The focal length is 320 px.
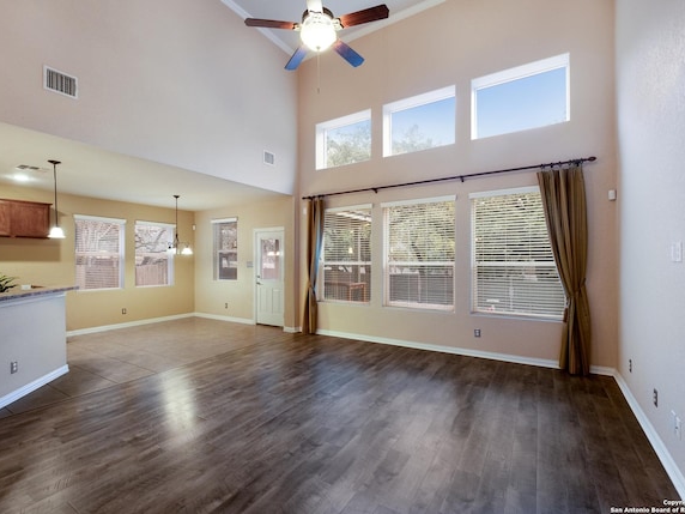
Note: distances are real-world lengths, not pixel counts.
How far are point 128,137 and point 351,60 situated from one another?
277cm

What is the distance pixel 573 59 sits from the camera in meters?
4.34

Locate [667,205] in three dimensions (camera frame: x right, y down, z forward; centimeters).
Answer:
(233, -37, 242)

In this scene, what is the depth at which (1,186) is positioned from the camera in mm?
5256

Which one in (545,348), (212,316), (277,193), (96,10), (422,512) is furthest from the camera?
(212,316)

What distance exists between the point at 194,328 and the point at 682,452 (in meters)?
7.11

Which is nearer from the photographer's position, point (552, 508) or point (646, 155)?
point (552, 508)

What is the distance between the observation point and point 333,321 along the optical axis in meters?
6.27

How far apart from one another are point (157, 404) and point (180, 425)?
619mm

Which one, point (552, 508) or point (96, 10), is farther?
point (96, 10)

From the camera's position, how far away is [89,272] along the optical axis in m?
6.45

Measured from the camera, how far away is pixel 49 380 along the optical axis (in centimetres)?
379

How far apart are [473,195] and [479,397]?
2.82 m

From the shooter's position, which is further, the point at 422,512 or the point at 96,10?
the point at 96,10

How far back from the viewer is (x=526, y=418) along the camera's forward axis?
3045 mm

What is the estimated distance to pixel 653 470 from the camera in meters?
2.30

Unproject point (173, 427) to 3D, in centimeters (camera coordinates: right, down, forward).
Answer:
(-149, 149, 280)

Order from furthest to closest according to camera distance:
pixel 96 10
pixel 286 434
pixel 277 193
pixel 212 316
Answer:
1. pixel 212 316
2. pixel 277 193
3. pixel 96 10
4. pixel 286 434

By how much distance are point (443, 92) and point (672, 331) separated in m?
4.39

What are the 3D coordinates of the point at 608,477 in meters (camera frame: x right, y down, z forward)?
(1.77, 1.47, 2.23)

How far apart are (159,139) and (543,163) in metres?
5.10

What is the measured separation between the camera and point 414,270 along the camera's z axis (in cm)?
552

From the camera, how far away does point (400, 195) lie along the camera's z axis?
5542mm
